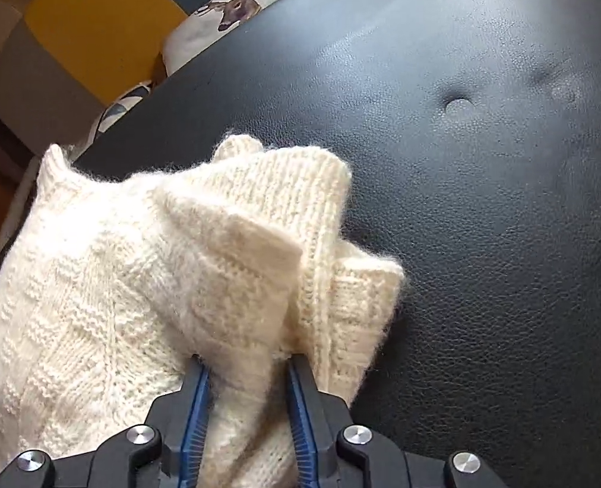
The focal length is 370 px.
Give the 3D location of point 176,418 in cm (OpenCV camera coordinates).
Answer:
(-2.9, 4.2, 7.6)

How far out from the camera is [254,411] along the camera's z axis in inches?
3.99

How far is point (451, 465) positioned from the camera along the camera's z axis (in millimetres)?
63

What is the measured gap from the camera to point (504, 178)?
17.7 cm

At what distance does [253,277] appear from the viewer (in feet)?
0.33

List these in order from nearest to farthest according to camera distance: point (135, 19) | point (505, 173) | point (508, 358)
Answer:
point (508, 358)
point (505, 173)
point (135, 19)

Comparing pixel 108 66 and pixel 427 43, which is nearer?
pixel 427 43

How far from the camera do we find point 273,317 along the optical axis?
0.338 feet

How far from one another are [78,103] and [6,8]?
54.0 centimetres

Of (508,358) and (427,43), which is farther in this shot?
(427,43)

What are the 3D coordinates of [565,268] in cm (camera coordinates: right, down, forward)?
(12.6, 0.9, 13.9)

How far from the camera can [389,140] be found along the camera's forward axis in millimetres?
229

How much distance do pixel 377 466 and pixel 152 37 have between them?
38.66 inches

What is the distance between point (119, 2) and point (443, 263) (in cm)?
94.9

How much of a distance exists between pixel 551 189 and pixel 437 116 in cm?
9.2

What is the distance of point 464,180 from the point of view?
7.47 inches

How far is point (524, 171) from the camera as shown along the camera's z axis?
0.563 feet

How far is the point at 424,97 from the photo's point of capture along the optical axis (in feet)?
0.77

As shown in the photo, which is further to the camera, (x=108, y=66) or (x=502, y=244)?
(x=108, y=66)

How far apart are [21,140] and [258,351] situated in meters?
1.33

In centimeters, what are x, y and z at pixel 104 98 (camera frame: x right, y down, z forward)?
(-53.9, -42.6, 87.1)

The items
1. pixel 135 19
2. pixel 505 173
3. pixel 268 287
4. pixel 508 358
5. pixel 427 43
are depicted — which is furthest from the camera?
pixel 135 19

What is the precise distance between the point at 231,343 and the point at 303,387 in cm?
2.4
